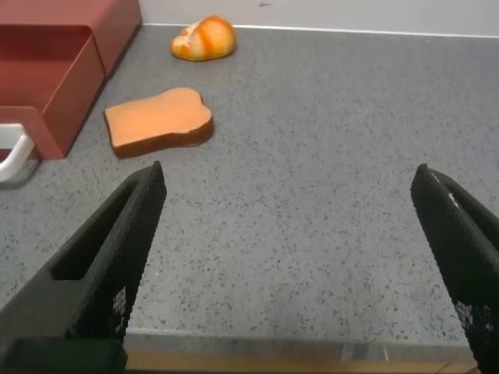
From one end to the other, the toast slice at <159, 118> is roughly 0.112 metres.
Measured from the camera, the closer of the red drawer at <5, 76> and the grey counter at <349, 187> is the grey counter.
